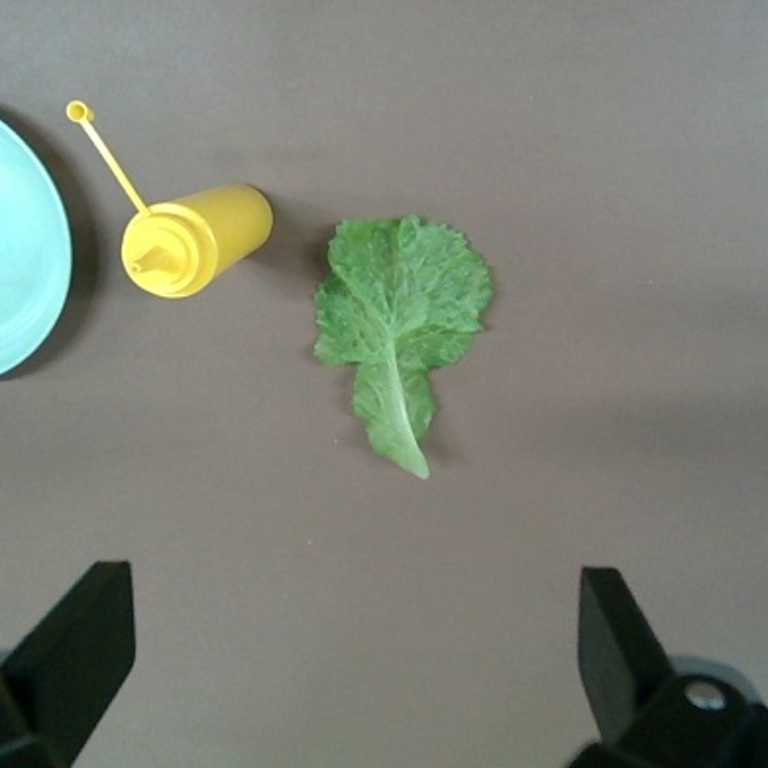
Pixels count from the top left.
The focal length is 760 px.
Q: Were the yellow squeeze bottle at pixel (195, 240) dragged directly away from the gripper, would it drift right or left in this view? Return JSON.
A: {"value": "left"}
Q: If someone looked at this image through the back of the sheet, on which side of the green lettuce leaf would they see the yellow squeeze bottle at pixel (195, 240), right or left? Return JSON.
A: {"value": "right"}
